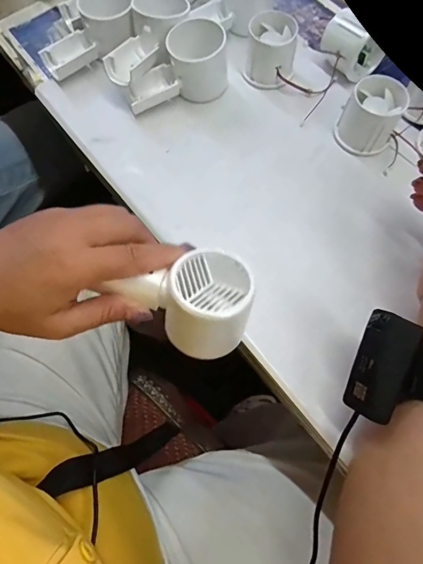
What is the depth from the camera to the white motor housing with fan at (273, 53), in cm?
40.6
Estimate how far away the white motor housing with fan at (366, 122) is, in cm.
37.4
